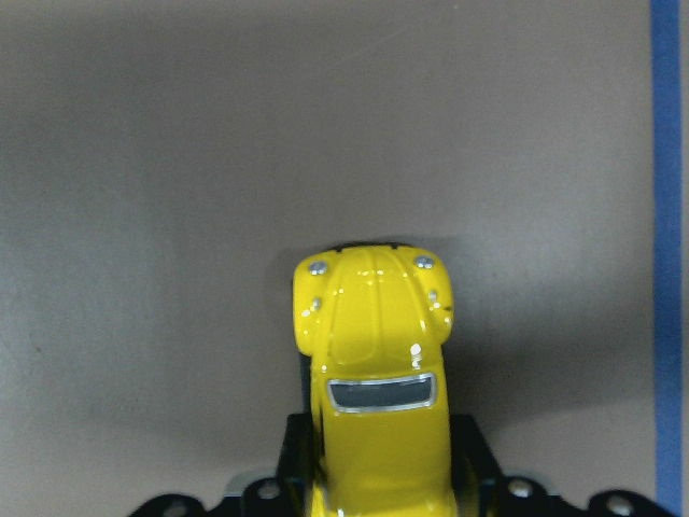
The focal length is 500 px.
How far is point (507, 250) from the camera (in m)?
0.170
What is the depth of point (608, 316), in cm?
17.5
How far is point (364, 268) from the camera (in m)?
0.143
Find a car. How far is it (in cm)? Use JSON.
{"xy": [373, 373], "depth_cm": 13.6}
